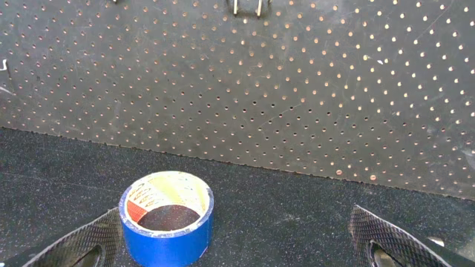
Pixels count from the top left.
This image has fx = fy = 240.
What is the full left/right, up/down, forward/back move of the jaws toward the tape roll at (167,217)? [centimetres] Move 8.3 centimeters to the left, 14.5 centimeters down and 13.0 centimeters forward.
